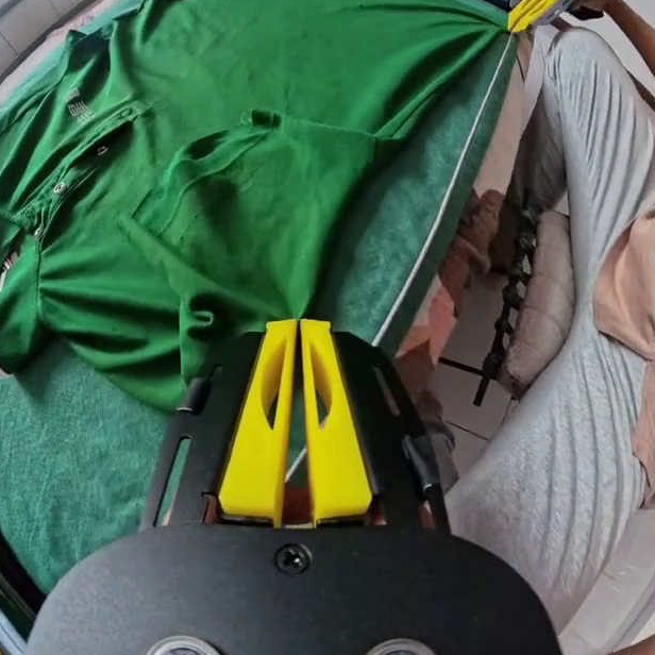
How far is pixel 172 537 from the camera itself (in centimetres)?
4.5

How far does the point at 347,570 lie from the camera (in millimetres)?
44

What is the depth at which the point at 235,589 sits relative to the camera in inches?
1.55

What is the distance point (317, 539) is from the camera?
4.9cm

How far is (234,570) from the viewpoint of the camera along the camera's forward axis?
0.138 ft

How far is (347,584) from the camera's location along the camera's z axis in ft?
0.139

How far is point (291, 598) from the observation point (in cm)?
3.9

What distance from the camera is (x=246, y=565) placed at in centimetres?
4.3

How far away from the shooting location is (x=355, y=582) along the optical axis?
0.140ft
